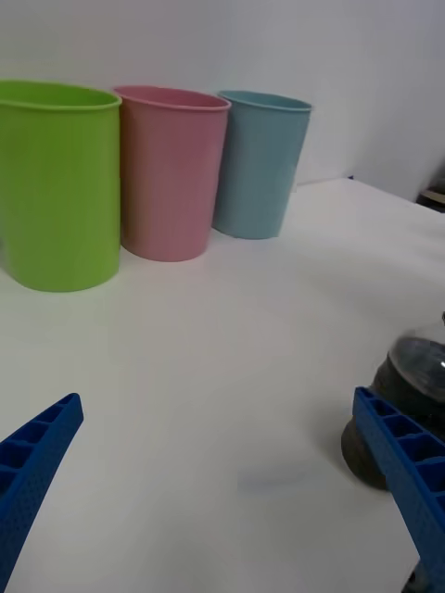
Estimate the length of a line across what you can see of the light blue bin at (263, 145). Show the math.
Actual size ~ 26.5 cm
Opposite edges: (259, 238), (265, 93)
Size in the image = sqrt((265 - 259)**2 + (238 - 93)**2) = 145 px
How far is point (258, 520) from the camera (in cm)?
27.6
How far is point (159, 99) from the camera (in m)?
0.563
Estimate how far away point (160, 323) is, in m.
0.456
